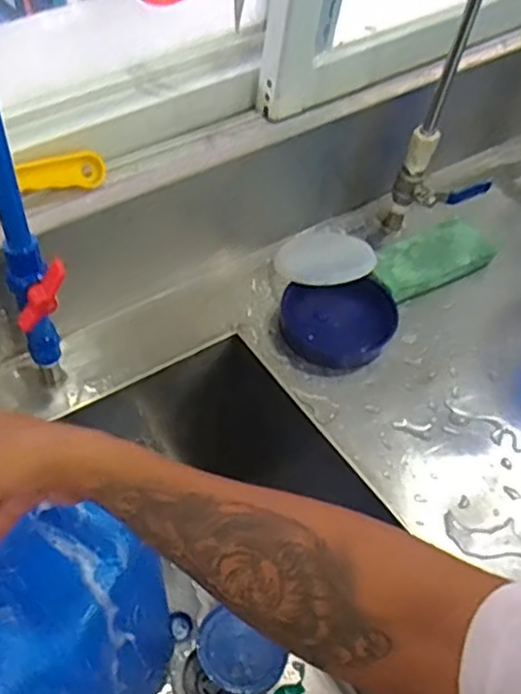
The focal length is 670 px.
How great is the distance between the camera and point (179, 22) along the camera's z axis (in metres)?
0.806

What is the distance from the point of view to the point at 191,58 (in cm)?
72.5

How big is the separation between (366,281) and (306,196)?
0.137 meters

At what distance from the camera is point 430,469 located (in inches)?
25.73

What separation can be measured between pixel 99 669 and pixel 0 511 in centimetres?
20.3

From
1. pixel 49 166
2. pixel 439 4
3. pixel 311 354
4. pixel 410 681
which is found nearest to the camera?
pixel 410 681

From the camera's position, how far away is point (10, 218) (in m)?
0.505

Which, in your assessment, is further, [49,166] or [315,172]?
[315,172]

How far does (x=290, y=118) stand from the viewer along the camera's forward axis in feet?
2.473

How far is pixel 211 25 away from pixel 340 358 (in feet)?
1.317

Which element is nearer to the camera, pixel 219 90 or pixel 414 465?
pixel 414 465

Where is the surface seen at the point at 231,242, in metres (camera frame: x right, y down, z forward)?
(-0.042, -0.126, 0.853)

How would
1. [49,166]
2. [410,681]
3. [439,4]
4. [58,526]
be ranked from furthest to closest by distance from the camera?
1. [439,4]
2. [49,166]
3. [58,526]
4. [410,681]

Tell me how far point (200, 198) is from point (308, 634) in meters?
0.603

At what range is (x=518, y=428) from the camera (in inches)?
27.22

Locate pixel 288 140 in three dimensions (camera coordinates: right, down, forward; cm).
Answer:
(2.5, -22.5, 77.9)

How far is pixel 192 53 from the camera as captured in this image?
2.376ft

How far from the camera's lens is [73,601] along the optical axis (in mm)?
516

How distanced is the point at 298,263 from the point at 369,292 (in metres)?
0.084

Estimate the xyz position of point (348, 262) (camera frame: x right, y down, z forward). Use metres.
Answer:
(0.092, -0.089, 0.774)

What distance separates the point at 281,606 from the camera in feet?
1.095

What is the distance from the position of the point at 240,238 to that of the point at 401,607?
1.982 ft

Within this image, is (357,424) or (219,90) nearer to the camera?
(357,424)
